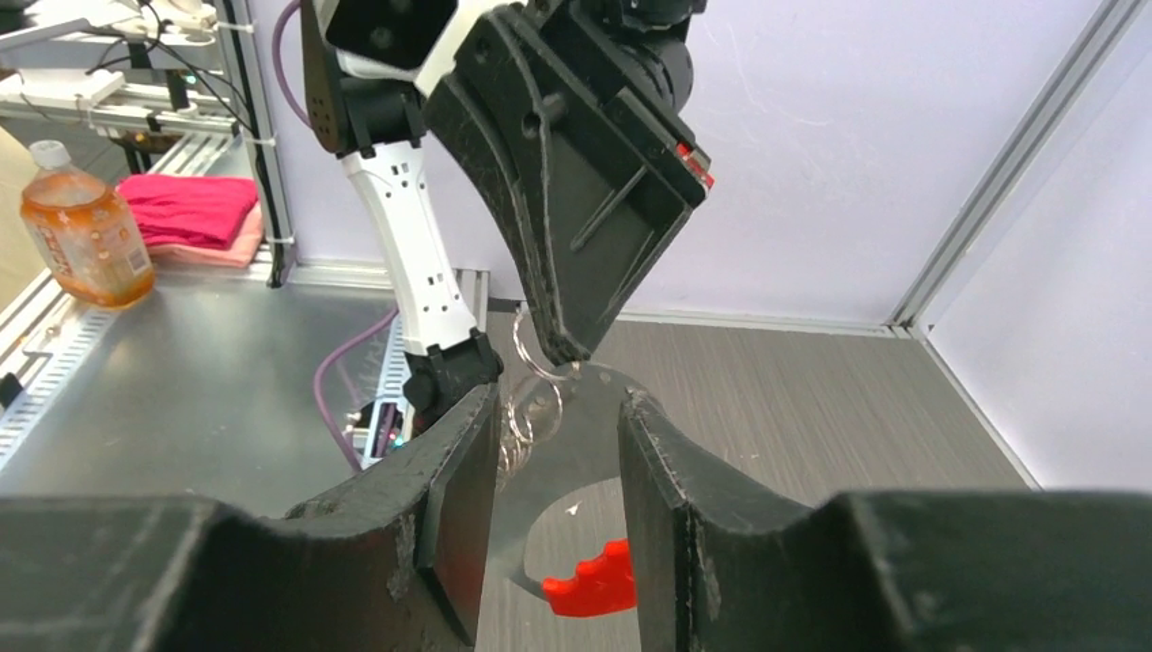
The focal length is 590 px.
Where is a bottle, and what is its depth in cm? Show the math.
Location: (74, 209)
Opposite edges: (40, 141), (123, 307)
Apparent size = √((123 - 40)² + (307 - 141)²) = 186 px
True size ≈ 20.4 cm
Distance from the camera = focal length × true size / apparent size = 590 × 20.4 / 186 = 64.7 cm
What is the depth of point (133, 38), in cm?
60.6
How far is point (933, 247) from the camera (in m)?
0.94
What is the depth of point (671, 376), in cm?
80.5
